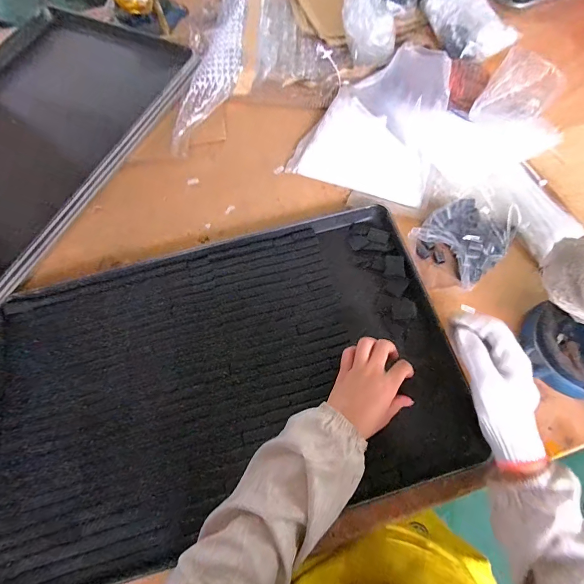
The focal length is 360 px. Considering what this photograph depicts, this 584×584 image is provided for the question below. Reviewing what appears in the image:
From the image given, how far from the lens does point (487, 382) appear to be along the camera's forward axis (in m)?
0.328

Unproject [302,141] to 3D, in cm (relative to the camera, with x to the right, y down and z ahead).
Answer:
(2.3, -27.1, 66.6)

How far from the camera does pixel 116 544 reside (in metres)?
0.412

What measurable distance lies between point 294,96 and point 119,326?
52.2 centimetres

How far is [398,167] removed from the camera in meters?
0.592

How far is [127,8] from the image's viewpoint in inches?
30.17

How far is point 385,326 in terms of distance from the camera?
49.2cm

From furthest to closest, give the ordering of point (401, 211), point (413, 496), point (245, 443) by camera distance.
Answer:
point (401, 211) > point (245, 443) > point (413, 496)

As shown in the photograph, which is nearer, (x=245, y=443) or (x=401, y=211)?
(x=245, y=443)

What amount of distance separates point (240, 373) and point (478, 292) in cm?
35.9

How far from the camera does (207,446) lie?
447mm

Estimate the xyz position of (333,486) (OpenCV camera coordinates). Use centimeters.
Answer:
(4.3, 19.4, 35.1)

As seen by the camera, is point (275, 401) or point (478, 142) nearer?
point (275, 401)

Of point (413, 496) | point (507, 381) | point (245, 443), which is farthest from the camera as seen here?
point (245, 443)

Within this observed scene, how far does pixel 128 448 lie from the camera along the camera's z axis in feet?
1.517

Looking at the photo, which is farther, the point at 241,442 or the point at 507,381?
the point at 241,442

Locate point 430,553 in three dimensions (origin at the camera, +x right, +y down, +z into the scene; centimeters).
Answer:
(16.5, 31.0, 40.1)

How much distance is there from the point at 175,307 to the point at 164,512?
258 millimetres

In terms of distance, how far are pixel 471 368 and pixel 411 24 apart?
76.5 centimetres

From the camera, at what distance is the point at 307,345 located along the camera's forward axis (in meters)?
0.490

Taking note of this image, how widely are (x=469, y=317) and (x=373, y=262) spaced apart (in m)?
0.189

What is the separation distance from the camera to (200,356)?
1.651 ft

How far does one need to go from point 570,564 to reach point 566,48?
870 mm
